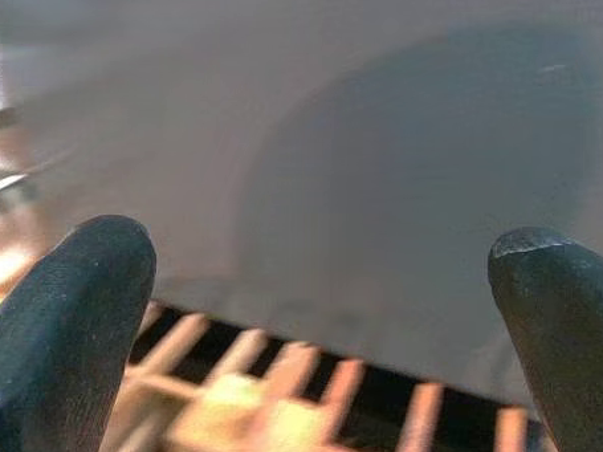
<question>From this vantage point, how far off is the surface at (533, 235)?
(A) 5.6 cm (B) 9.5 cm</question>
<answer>(B) 9.5 cm</answer>
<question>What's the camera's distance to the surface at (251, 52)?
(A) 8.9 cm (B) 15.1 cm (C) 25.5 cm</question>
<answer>(C) 25.5 cm</answer>
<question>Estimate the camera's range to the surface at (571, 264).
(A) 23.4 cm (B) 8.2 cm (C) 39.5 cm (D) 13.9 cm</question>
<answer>(B) 8.2 cm</answer>
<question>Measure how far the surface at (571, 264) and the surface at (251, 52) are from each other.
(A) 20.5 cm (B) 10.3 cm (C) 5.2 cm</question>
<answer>(A) 20.5 cm</answer>
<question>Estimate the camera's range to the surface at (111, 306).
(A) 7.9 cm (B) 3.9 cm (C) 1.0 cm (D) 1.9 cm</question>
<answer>(A) 7.9 cm</answer>
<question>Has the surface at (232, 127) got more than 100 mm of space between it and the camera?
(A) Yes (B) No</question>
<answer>(A) Yes</answer>
